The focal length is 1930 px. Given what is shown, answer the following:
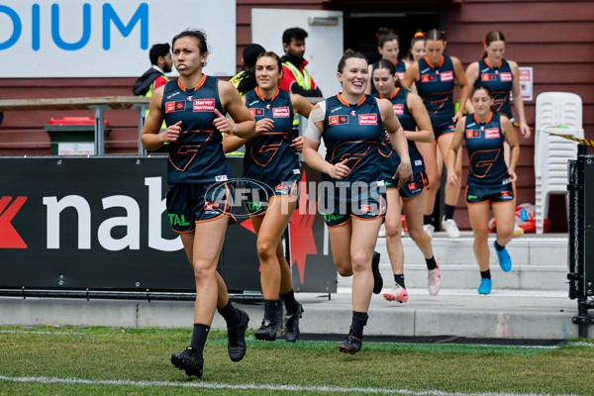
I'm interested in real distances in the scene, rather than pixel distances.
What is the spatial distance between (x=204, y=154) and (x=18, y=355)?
231cm

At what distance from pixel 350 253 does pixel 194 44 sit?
2.51 metres

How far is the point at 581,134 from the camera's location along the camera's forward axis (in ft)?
84.9

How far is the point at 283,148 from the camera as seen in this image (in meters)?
15.5

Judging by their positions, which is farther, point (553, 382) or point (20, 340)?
point (20, 340)

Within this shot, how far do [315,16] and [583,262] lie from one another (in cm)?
1139

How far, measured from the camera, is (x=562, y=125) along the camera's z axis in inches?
1029

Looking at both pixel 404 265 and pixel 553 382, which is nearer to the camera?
pixel 553 382

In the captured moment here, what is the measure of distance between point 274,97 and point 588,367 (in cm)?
399

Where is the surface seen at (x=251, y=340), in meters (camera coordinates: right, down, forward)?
(-0.38, 1.19, 16.20)

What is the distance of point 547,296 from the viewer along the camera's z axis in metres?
19.9

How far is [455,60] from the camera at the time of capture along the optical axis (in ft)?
76.1

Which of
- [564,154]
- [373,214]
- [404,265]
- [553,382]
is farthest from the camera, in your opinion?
[564,154]

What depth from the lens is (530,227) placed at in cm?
2545

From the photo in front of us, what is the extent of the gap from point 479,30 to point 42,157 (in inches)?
400

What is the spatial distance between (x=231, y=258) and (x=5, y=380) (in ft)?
20.1

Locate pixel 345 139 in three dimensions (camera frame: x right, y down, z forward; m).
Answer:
(0.36, -0.44, 14.55)

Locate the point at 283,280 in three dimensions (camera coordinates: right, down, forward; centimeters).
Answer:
(-11, 69, 1608)

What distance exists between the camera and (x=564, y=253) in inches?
854

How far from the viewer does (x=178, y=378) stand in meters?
12.3

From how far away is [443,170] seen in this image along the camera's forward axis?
26.6m

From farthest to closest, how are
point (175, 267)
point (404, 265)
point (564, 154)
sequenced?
point (564, 154), point (404, 265), point (175, 267)

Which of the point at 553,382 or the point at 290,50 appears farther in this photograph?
the point at 290,50
